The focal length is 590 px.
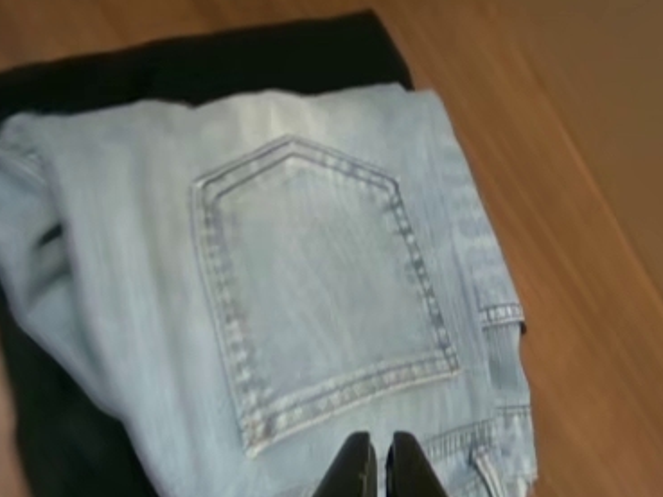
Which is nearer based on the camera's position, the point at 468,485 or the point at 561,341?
the point at 468,485

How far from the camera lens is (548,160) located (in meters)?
0.49

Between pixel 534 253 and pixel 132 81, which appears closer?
pixel 132 81

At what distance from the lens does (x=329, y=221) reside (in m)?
0.29

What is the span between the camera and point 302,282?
0.887 ft

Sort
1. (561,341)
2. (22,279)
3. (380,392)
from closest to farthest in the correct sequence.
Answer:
1. (22,279)
2. (380,392)
3. (561,341)

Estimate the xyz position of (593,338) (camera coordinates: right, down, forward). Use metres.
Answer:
(0.214, 0.073, 0.455)

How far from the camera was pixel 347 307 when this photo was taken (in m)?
0.28

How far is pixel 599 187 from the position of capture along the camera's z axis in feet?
1.67

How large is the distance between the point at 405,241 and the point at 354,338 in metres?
0.06

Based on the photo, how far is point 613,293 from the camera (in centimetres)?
48.2

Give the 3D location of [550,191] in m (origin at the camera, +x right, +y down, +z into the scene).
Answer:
(0.186, -0.049, 0.479)

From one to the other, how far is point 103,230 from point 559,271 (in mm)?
357

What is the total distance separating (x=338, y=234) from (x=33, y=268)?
13.1 cm

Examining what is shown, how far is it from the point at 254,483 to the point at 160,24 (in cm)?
26.4

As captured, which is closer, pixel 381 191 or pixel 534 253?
pixel 381 191

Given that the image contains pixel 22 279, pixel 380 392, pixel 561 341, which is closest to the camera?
pixel 22 279

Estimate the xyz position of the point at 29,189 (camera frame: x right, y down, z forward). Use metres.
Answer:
(-0.116, -0.023, 0.237)

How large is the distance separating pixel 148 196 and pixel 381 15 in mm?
280

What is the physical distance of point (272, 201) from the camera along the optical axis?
0.902ft

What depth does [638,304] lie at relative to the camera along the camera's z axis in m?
0.50

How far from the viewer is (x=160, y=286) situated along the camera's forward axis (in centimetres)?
22.7

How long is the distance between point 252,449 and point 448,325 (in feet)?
0.41
